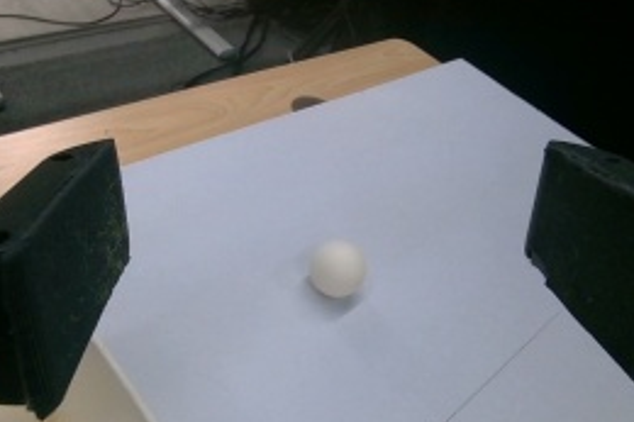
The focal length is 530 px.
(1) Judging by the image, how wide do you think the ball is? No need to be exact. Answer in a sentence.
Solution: The real-world width of the ball is close to 0.04 m.
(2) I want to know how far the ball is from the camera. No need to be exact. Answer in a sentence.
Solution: The distance between the lens and the ball is 0.36 m.
